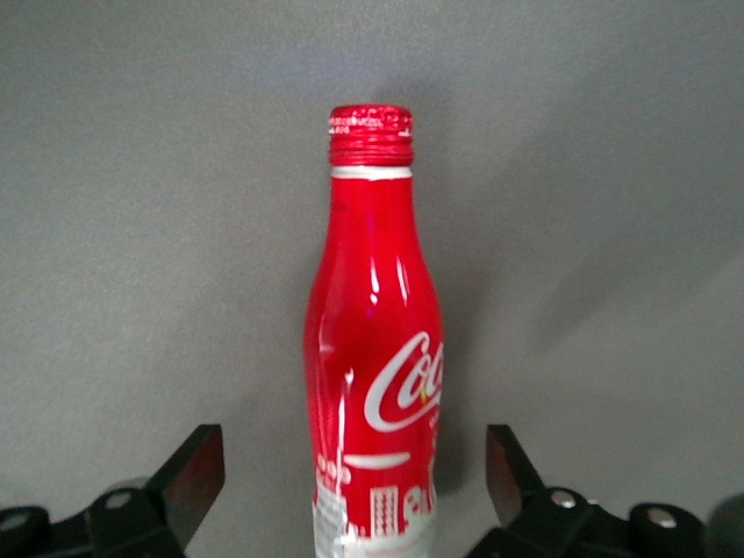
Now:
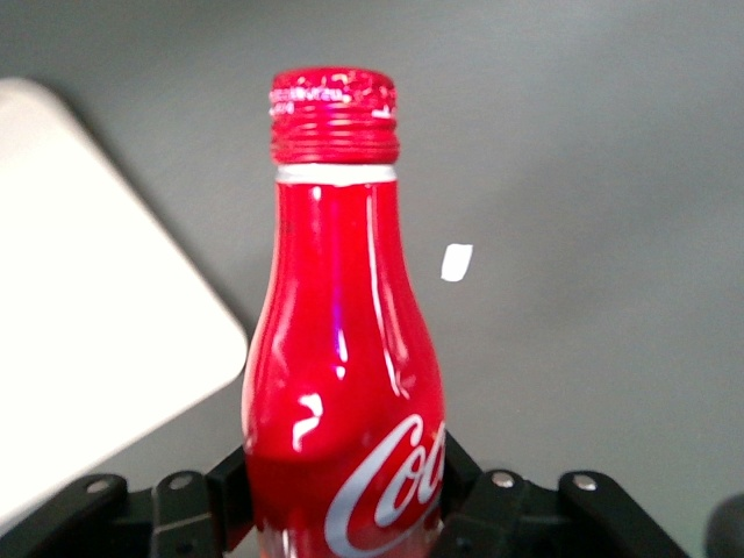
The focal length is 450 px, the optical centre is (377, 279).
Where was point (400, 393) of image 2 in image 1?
moved
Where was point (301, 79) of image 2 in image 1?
moved
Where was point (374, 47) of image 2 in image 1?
[45, 81]
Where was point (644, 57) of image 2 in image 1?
out of view
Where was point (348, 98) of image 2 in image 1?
moved
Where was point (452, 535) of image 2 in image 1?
on the gripper
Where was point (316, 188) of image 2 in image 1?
moved
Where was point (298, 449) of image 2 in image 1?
moved
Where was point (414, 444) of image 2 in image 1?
moved
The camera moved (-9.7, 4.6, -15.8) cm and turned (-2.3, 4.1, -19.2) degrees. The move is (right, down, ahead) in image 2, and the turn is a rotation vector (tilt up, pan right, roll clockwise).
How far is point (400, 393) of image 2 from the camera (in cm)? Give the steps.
In image 1: it moved, so can't triangulate
Depth by eye: about 10.3 cm
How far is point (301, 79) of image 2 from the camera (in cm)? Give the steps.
In image 1: it moved, so can't triangulate
Depth by eye: about 9.6 cm
